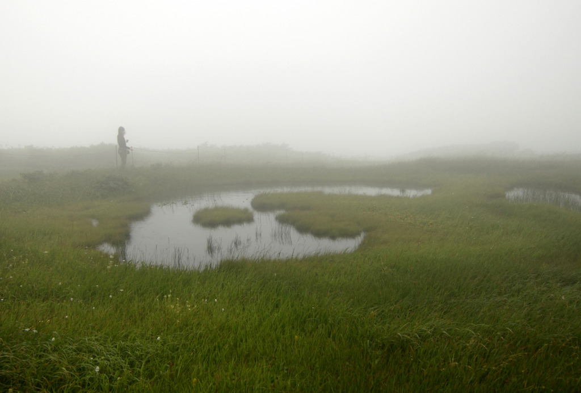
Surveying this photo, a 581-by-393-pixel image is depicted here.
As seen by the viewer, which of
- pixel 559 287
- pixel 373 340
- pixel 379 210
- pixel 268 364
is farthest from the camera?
pixel 379 210

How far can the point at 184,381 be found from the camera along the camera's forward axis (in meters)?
3.04

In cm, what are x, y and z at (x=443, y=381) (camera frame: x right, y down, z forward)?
(162, 196, 325)

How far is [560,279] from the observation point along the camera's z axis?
6.48 meters

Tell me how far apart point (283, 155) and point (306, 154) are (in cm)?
582

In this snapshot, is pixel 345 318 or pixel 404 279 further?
pixel 404 279

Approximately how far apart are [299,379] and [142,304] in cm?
296

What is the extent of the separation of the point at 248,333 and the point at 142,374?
1278mm

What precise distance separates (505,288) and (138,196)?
17089 mm

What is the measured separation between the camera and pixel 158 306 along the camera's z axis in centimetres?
469

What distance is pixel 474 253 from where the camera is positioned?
773cm

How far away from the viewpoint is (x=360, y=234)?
11.3 meters

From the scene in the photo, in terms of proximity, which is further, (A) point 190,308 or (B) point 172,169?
(B) point 172,169

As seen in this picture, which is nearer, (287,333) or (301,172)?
(287,333)

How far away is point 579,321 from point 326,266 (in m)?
4.51

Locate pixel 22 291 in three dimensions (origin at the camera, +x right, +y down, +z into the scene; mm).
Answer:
(-4462, 1575, 5117)

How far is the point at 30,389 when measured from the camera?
2.73 metres

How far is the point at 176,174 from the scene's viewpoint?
71.4 feet

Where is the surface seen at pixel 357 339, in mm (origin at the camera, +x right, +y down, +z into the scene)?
(863, 1855, 3973)

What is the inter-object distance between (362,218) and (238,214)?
17.7ft

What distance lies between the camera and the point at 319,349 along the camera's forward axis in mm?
3695

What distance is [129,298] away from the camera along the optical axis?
5285 millimetres

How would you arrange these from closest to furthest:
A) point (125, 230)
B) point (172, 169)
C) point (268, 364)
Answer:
point (268, 364)
point (125, 230)
point (172, 169)
